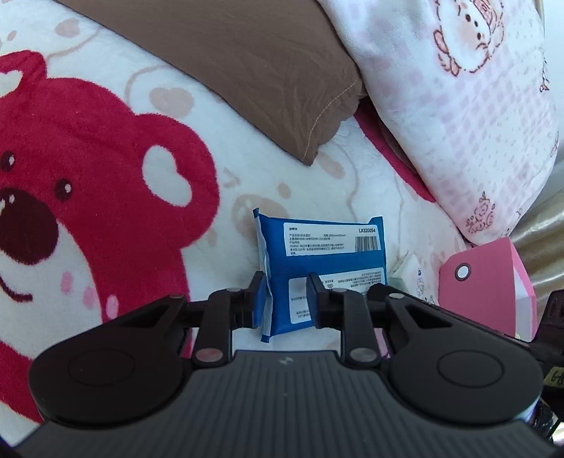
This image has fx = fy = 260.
From the camera, how far is the spot at <115, 32>? Give it in inches.
It's about 5.9 inches away.
Between the spot at <75, 159> and the spot at <431, 148>, which is further from where the shot was taken?
It's the spot at <431, 148>.
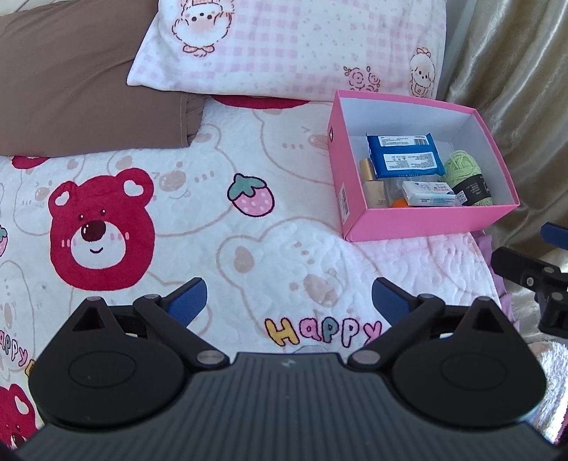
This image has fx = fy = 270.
From the camera, how far is the spot at <133, 84>? Give it in inches.
It's about 14.1 inches away.
Between the spot at <143, 100> and the spot at <231, 123>, which is further from where the shot was taken?
It's the spot at <231, 123>.
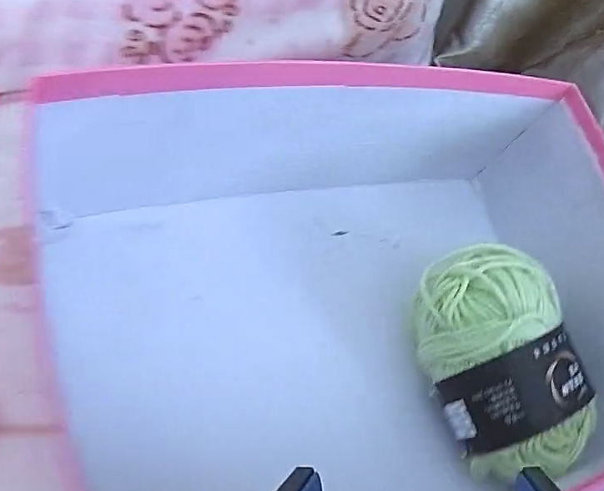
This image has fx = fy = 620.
From the camera, how far is the spot at <270, 477>? Give it in inches.
It's about 11.2 inches away.
